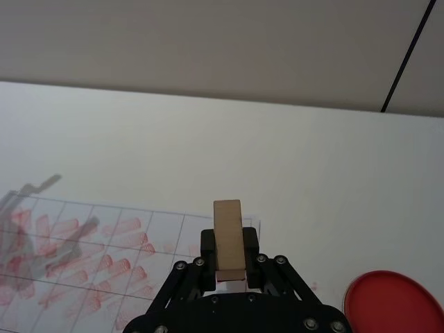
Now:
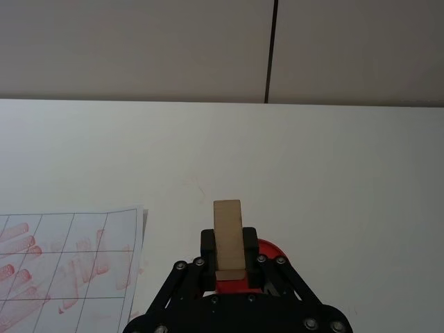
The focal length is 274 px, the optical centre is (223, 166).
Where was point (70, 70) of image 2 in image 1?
[175, 66]
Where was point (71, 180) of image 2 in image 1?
[177, 179]
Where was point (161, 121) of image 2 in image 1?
[267, 127]
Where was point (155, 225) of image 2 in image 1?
[265, 241]
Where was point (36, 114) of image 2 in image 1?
[140, 108]
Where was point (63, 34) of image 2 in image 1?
[177, 30]
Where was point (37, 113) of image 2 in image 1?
[142, 107]
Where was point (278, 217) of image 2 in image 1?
[406, 252]
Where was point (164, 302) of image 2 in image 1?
on the gripper
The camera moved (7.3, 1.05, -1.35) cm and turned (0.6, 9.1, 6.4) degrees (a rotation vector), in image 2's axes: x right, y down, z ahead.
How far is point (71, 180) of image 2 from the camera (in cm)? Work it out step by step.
Same point in image 1: (177, 179)
Lens distortion: small
Without the rotation = (177, 179) rotated by (-0.6, -9.1, -6.4) degrees = (133, 190)
Disparity in x = 133 - 71 = 62 px
Pixels from centre = 133 - 223 = -90 px
Depth = (focal length * move right - pixels from centre * move ahead) / disparity = (274 * 7.3 - (-90) * (-1.35)) / 62 = (2000.2 - 121.5) / 62 = 1878.7 / 62 = 30.3 cm
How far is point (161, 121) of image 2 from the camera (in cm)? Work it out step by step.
Same point in image 1: (267, 127)
Lens distortion: small
Without the rotation = (267, 127) rotated by (-0.6, -9.1, -6.4) degrees = (219, 128)
Disparity in x = 219 - 161 = 58 px
Pixels from centre = 219 - 223 = -4 px
Depth = (focal length * move right - pixels from centre * move ahead) / disparity = (274 * 7.3 - (-4) * (-1.35)) / 58 = (2000.2 - 5.4) / 58 = 1994.8 / 58 = 34.4 cm
